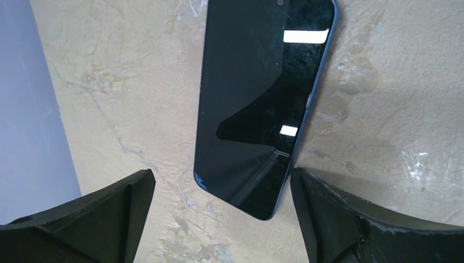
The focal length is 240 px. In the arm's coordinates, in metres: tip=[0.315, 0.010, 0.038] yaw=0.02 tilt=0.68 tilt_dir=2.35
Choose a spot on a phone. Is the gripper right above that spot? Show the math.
Phone: at (268, 35)
Going straight down, the gripper lands at: (236, 162)
Offset right in the image ~ 0.020 m
Offset up in the image ~ 0.081 m
Image right, in the arm's axes = (cos(yaw), sin(yaw)) = (cos(0.02), sin(0.02)) = (1.000, 0.020)
Image up, in the arm's axes = (-sin(yaw), cos(yaw)) = (-0.020, 1.000)
Move = offset right * image right + offset up * image up = 0.020 * (1.000, 0.020) + 0.081 * (-0.020, 1.000) = (0.018, 0.081) m
Target = tip + move = (0.315, 0.010) + (0.018, 0.081) = (0.333, 0.091) m
Length of the move = sqrt(0.018**2 + 0.081**2) = 0.083 m
Lined up (within 0.02 m)? 0.083 >= 0.02, so no
